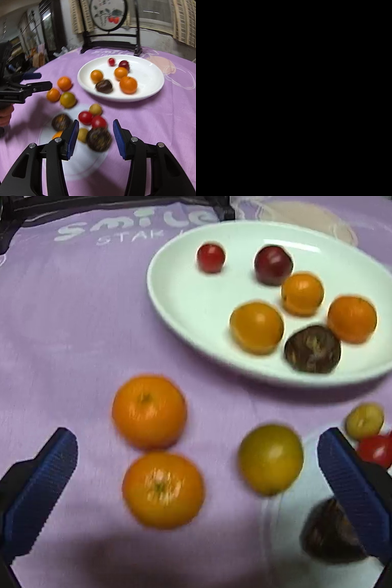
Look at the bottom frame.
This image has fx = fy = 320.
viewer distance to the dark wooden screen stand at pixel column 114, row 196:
396mm
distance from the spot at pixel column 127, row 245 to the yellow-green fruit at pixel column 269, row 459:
299mm
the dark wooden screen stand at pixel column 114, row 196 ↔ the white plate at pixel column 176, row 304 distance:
274mm
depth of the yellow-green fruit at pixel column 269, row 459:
161mm
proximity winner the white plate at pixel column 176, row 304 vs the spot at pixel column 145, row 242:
the white plate at pixel column 176, row 304
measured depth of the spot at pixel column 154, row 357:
241mm
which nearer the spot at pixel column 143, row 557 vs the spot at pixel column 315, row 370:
the spot at pixel column 143, row 557
